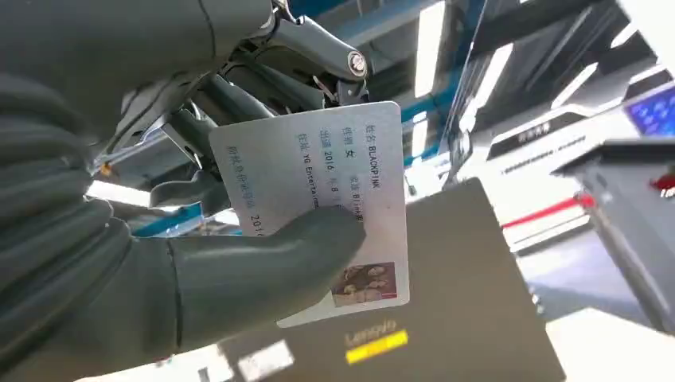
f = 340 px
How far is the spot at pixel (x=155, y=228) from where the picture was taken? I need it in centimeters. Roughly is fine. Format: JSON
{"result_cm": 437}
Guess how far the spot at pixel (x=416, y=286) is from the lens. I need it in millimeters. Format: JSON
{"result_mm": 376}
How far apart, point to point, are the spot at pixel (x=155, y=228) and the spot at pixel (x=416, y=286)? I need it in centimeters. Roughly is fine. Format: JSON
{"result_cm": 472}
